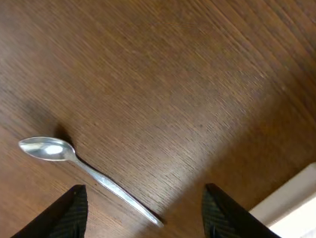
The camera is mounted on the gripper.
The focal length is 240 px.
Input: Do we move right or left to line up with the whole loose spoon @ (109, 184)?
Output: left
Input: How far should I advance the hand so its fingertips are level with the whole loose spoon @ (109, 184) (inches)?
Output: approx. 3.4 inches
